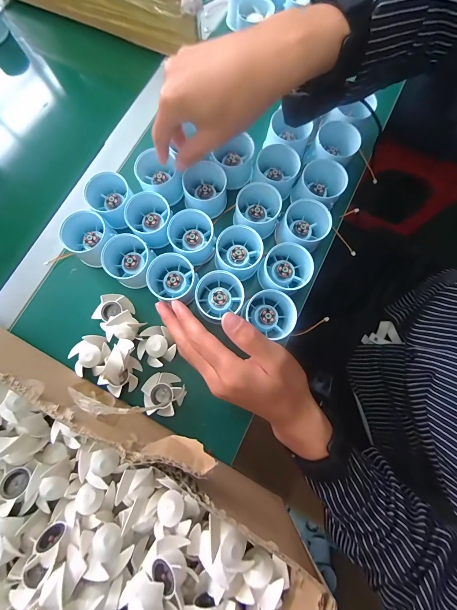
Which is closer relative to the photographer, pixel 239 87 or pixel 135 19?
pixel 239 87

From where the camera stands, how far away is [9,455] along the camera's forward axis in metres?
0.264

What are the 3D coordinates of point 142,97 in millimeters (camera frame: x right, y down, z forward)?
(-132, -321, 375)

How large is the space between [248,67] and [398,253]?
458 mm

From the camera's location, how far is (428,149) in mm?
657

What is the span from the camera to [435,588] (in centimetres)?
29.9

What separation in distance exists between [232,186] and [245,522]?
0.331 m

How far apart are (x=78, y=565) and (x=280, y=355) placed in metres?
0.238

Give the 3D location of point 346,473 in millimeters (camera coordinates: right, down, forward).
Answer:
(107, 149, 294)

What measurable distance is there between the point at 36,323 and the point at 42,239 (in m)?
0.107

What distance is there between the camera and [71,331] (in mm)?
333

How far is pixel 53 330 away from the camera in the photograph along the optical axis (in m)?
0.331

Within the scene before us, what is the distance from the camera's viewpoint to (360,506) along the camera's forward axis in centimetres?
30.9

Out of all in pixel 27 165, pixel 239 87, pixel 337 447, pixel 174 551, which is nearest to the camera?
pixel 239 87

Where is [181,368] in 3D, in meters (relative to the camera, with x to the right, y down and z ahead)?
(-0.057, 0.066, 0.334)

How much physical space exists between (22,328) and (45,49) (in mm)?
573

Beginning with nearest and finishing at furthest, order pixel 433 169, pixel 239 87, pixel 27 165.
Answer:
pixel 239 87, pixel 27 165, pixel 433 169

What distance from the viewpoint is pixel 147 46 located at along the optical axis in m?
0.367

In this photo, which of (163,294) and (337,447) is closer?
(337,447)

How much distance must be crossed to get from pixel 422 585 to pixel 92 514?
0.302 metres

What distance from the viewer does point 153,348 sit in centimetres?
31.5

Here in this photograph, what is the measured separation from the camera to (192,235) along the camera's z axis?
0.316 m
